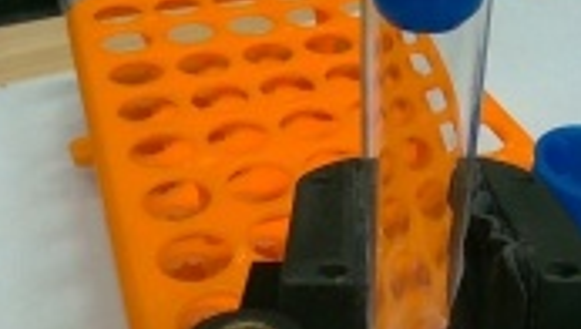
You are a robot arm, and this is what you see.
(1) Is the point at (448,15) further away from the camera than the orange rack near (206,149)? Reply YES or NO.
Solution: NO
